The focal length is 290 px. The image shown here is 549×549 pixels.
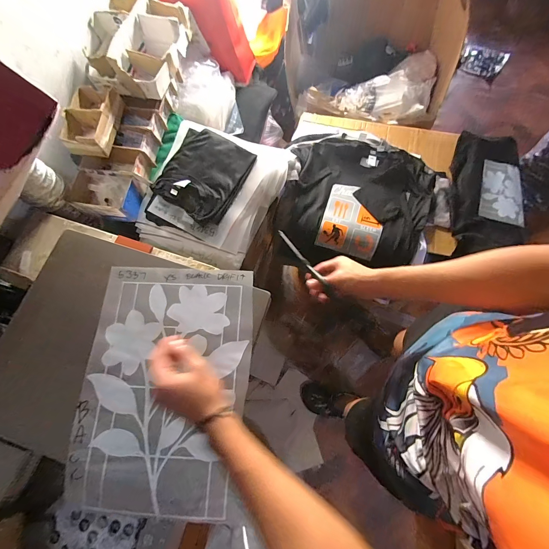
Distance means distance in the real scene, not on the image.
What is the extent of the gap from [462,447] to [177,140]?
3.043ft

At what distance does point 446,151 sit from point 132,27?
108.0 cm

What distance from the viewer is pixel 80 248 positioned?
0.605 metres

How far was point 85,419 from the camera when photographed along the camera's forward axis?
50.5cm

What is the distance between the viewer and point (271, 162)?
899mm

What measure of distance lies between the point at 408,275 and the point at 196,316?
0.384 meters

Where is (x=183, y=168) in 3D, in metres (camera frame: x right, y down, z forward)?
(-0.240, -0.280, 0.780)

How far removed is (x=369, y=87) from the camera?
1139 mm

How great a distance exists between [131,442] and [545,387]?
0.562 m

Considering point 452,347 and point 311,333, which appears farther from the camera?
point 311,333

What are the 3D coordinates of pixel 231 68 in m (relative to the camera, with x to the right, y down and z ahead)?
(-0.160, -0.762, 1.086)

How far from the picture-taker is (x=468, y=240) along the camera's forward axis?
0.931 metres

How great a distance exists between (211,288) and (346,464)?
1.066m

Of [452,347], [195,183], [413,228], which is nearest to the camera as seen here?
[452,347]

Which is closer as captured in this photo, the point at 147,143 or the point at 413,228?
the point at 147,143

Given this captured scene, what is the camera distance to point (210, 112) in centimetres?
103.4

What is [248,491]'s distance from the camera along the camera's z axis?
0.331m

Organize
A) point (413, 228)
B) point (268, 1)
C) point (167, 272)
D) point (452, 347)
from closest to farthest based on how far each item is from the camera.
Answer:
point (452, 347)
point (167, 272)
point (413, 228)
point (268, 1)

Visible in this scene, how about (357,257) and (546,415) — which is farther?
(357,257)

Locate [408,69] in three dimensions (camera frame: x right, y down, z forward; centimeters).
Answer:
(58.6, -89.6, 128.5)

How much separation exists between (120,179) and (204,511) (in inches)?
30.39

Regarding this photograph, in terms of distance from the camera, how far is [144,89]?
0.794m

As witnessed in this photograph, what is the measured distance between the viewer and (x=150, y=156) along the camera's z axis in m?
0.827
